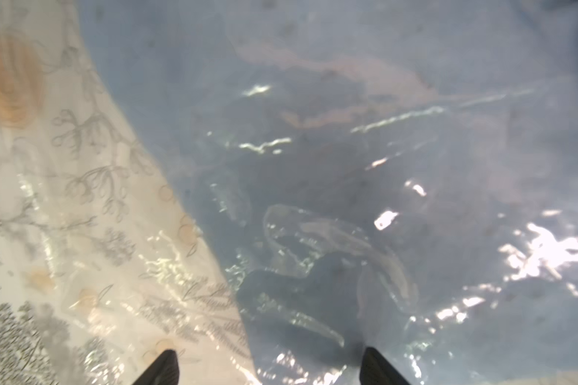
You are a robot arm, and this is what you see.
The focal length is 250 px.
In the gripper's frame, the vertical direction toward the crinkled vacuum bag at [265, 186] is up.
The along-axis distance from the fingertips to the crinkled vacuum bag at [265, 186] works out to 4 centimetres.
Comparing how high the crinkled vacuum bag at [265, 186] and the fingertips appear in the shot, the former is higher.
